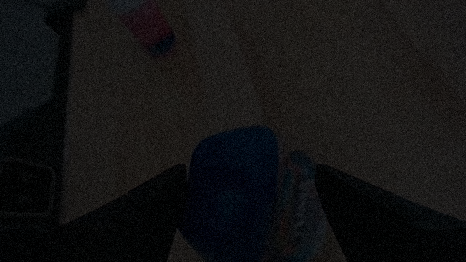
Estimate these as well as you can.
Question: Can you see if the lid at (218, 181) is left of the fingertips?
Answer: yes

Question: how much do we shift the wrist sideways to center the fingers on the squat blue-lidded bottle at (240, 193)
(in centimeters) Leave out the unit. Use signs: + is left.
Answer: 0.7

